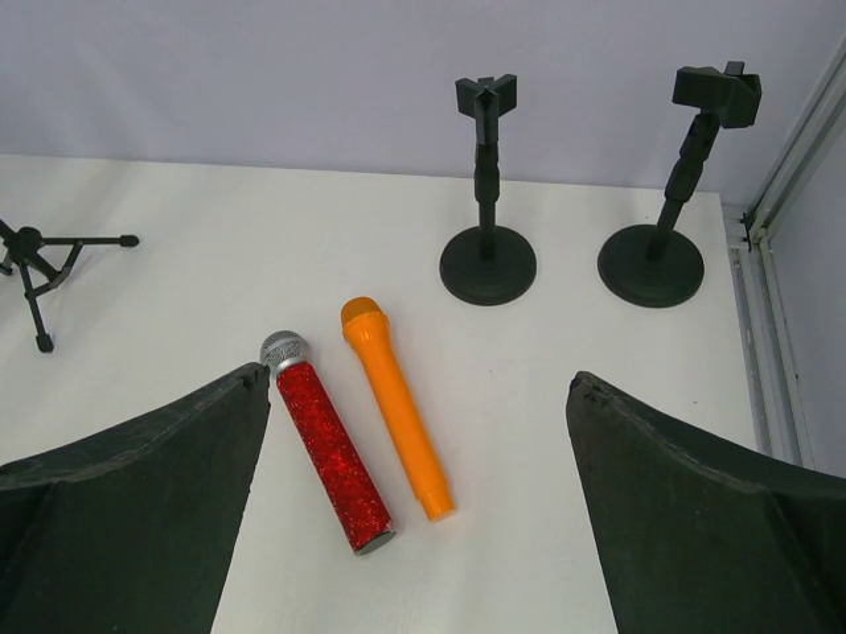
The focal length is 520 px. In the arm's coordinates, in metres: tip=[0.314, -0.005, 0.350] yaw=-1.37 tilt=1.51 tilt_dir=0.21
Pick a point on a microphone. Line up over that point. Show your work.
Microphone: pixel (362, 514)
Where the gripper would land: (464, 582)
Gap right in the picture ≈ -0.079 m
Gap up in the picture ≈ 0.046 m
Picture right, in the arm's axes = (cos(yaw), sin(yaw)) = (cos(-1.37), sin(-1.37)) = (0.199, -0.980)
Picture up, in the arm's axes = (-sin(yaw), cos(yaw)) = (0.980, 0.199)
Move = gap right * picture right + gap up * picture up = -0.079 * (0.199, -0.980) + 0.046 * (0.980, 0.199) = (0.029, 0.087) m
Target = tip + move = (0.314, -0.005) + (0.029, 0.087) = (0.343, 0.082) m
Length of the move = sqrt(0.029^2 + 0.087^2) = 0.092 m
Already lined up (within 0.02 m)? 0.092 >= 0.02, so no
